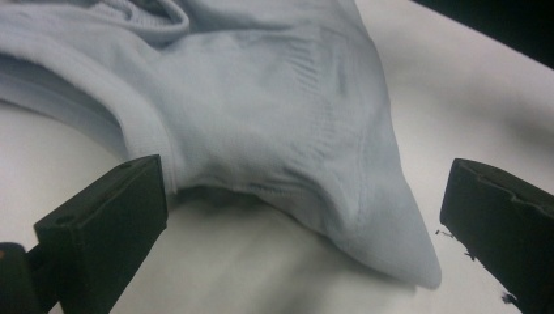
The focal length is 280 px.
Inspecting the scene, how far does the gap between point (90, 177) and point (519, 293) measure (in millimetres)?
174

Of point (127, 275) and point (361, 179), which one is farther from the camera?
point (361, 179)

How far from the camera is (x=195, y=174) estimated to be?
0.371 feet

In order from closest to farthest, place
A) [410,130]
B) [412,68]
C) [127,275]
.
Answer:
[127,275] < [410,130] < [412,68]

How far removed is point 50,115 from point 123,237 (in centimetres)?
13.8

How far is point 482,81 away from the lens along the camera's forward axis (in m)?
0.282

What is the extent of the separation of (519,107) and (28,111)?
38.8 cm

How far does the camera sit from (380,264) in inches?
5.46

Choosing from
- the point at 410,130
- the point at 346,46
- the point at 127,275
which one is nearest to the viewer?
the point at 127,275

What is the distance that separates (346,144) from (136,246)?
100 millimetres

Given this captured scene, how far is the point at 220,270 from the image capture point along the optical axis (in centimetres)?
13.0

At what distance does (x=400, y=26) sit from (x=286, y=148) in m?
0.287

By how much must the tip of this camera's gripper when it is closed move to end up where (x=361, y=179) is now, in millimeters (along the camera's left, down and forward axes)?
(-28, 2, 15)

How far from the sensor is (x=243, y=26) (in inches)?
7.44

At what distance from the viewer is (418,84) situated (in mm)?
257

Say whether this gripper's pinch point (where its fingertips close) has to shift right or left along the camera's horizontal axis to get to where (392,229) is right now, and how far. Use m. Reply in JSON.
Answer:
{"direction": "right", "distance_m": 0.044}

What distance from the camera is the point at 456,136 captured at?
0.726 feet

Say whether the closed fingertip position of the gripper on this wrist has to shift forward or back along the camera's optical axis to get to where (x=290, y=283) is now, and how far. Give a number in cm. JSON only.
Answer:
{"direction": "forward", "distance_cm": 1.9}

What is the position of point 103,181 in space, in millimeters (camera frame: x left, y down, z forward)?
(44, 6, 71)

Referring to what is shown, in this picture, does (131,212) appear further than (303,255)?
No

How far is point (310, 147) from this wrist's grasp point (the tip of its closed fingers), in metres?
0.017

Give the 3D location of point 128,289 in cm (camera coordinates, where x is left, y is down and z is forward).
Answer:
(6.2, 5.5, 11.8)

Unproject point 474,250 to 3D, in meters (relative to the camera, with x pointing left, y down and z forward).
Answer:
(-0.055, 0.026, 0.078)

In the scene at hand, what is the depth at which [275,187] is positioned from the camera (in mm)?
120

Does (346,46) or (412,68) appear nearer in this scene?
(346,46)

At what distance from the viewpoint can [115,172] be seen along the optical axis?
0.076 m

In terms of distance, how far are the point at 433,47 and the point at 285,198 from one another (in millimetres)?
279
